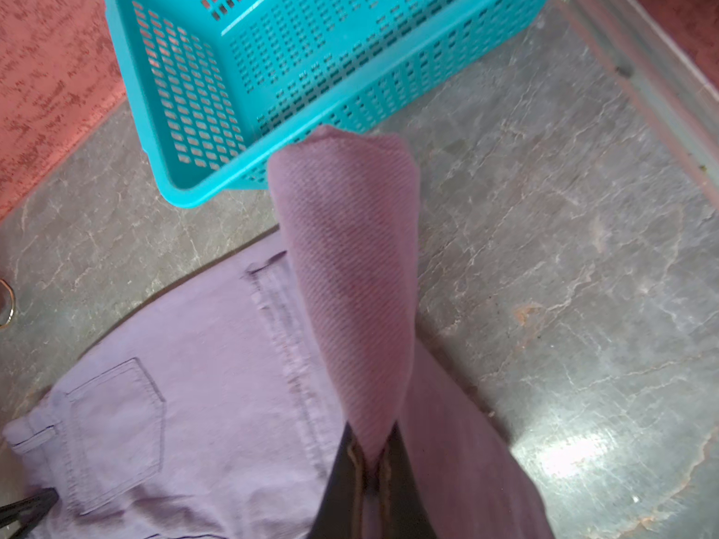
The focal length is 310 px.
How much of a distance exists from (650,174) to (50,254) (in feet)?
2.252

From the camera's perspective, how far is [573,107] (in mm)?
240

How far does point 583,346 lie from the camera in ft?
0.763

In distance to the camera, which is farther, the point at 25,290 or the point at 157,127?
the point at 25,290

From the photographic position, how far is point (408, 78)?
0.230 m

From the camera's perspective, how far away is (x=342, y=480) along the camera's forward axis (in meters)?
0.071

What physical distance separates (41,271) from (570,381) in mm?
652

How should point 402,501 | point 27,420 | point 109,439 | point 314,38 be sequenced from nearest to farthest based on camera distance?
1. point 402,501
2. point 314,38
3. point 109,439
4. point 27,420

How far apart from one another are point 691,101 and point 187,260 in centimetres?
49.4

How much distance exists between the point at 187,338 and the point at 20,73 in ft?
1.158

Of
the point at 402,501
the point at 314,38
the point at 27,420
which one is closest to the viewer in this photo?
the point at 402,501

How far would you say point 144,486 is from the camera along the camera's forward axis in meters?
0.341

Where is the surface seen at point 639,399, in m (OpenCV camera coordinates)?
(0.198, 0.086, 0.220)

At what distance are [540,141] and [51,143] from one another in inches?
24.69

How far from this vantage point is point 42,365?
439 mm

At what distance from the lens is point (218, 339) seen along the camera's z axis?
0.323m

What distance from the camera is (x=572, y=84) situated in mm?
241

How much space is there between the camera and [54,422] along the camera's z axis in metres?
0.406

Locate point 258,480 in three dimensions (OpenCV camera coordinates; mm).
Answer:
(-89, 174, 284)

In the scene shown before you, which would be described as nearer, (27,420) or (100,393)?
(100,393)

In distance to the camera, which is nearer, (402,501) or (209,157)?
(402,501)

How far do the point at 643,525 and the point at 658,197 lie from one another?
21.4 centimetres

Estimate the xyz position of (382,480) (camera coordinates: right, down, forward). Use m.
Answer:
(0.005, 0.044, 0.072)
